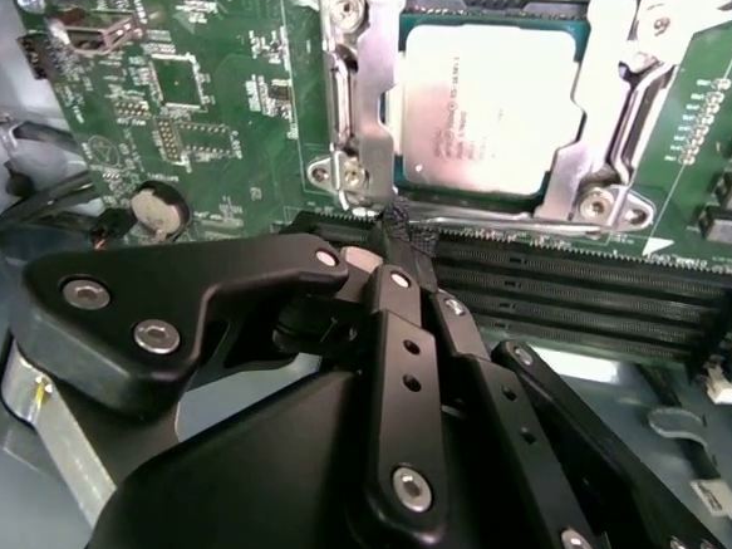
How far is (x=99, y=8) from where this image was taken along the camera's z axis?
0.141m

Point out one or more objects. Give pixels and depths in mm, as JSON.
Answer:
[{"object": "cpu cover", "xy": [357, 101], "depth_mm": 134}, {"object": "thin metal lever", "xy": [639, 101], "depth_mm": 118}]

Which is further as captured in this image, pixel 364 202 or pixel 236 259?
pixel 364 202

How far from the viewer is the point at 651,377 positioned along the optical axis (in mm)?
178

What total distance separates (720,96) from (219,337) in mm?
124

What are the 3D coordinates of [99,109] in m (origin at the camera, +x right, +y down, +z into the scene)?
(-0.091, -0.056, 0.168)

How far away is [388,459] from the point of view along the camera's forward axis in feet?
0.212

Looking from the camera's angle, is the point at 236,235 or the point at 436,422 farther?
the point at 236,235

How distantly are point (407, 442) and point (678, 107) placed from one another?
10.7 centimetres

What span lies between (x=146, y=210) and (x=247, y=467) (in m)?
0.148

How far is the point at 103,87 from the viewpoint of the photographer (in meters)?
0.161

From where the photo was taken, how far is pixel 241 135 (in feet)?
0.523

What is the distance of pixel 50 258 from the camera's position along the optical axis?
0.074m

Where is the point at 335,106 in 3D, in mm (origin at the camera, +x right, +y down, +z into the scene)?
(-8, -47, 138)

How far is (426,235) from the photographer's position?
15.6 centimetres

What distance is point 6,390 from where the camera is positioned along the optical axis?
73mm

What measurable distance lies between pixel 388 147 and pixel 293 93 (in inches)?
1.29

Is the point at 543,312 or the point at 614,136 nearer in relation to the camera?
the point at 614,136
